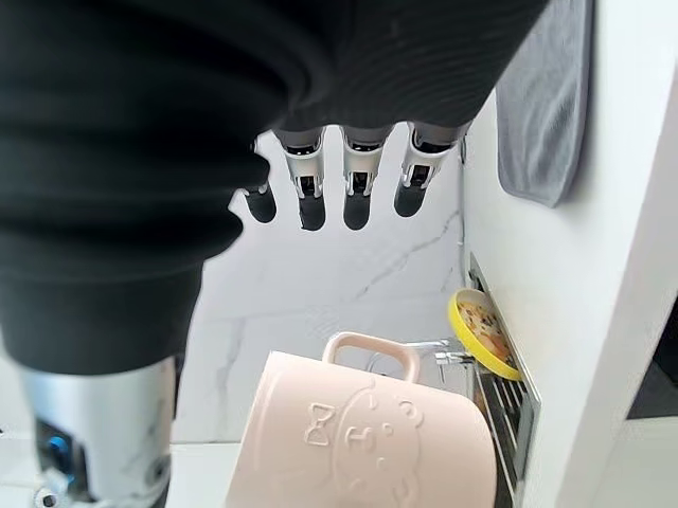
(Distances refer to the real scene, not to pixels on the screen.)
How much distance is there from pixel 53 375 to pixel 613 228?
291 millimetres

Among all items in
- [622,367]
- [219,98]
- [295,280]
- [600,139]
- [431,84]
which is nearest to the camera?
[219,98]

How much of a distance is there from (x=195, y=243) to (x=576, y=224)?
0.30 meters

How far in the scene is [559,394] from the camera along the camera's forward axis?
325 millimetres

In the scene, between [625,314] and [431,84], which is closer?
[431,84]

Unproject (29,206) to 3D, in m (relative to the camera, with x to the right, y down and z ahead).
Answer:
(-0.045, -0.010, 0.051)

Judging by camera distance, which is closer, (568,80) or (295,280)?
(568,80)

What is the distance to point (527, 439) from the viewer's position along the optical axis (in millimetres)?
411

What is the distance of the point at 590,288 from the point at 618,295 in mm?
26

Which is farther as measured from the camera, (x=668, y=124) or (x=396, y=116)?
(x=668, y=124)

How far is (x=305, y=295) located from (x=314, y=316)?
3.23 inches

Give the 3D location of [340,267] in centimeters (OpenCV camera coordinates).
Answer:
(4.7, -1.3, 91.2)

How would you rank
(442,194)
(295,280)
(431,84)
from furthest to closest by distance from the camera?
(295,280), (442,194), (431,84)

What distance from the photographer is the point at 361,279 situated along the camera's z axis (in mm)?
923

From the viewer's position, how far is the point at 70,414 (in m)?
0.07

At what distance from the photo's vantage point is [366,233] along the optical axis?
844mm

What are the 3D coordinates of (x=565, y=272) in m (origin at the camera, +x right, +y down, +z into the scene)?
(0.209, 0.000, 0.288)

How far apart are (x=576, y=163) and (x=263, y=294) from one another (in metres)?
0.85

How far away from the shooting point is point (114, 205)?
0.05 metres

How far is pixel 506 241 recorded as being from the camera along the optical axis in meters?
0.44

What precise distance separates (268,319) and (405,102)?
100.5 cm

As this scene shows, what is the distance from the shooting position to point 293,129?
0.09 m

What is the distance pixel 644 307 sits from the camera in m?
0.23
